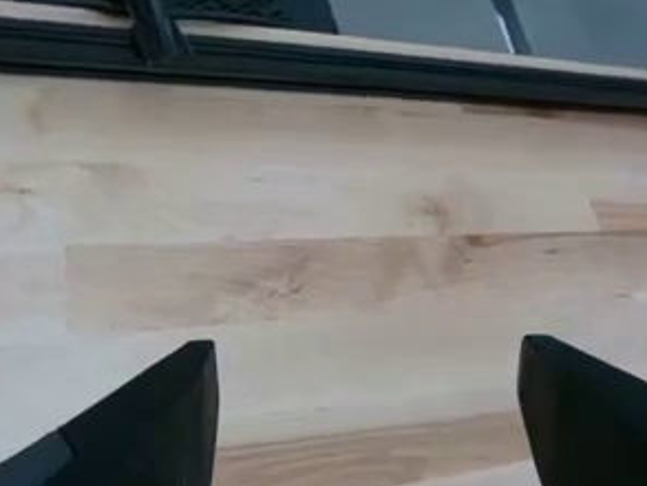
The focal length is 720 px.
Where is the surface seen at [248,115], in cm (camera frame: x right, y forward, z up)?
(-4.2, 39.9, 7.1)

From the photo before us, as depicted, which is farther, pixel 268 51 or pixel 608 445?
pixel 268 51

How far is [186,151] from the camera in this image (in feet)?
1.224

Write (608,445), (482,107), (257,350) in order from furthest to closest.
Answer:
(482,107) → (257,350) → (608,445)

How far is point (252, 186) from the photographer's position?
1.249 feet

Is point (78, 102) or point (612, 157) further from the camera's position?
point (612, 157)

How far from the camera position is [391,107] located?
447mm

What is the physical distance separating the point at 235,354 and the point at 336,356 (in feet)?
0.175

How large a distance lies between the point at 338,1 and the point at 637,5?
112.6cm

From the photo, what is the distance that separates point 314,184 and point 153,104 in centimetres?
9.7

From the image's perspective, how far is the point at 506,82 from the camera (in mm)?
486

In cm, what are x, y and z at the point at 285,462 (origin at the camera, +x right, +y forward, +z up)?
(-1.8, 32.7, -10.1)

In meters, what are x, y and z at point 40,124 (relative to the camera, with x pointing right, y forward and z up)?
(-0.139, 0.345, 0.058)

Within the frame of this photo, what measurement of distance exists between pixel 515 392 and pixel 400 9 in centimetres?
154.2

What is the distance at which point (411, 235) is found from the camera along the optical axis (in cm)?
41.2

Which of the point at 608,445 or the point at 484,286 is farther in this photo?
the point at 484,286

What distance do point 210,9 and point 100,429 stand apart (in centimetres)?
75.3

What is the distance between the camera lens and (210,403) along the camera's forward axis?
0.097 m

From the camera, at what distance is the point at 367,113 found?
1.434 feet

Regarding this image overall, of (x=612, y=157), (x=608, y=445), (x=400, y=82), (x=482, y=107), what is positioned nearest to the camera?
(x=608, y=445)

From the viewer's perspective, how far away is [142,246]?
0.341m

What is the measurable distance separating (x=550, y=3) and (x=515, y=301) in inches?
74.15

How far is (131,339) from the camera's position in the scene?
0.321 m
